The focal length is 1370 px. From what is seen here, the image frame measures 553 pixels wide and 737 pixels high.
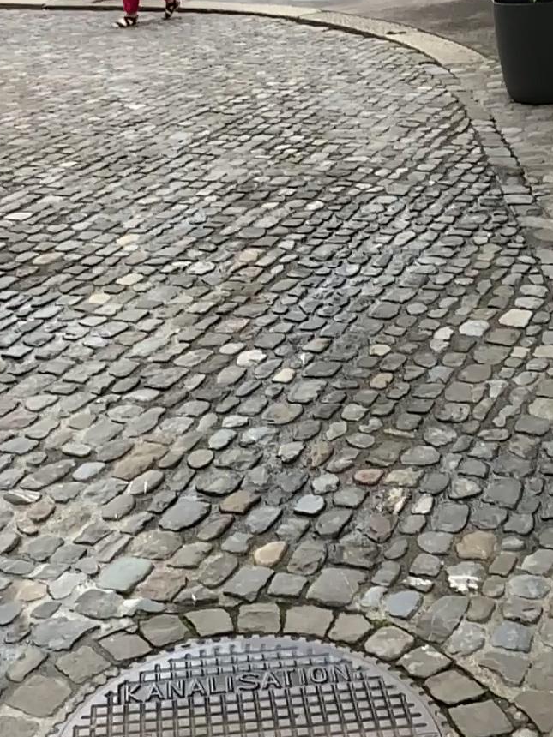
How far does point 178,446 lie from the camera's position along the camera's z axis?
11.8 ft

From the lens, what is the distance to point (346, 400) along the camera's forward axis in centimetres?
384

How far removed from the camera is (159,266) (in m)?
4.96

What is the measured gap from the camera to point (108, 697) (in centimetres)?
260

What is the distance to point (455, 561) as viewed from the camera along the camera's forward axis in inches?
119

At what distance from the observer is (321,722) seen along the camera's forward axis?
2518mm

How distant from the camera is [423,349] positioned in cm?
417

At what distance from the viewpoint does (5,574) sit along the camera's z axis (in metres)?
3.02
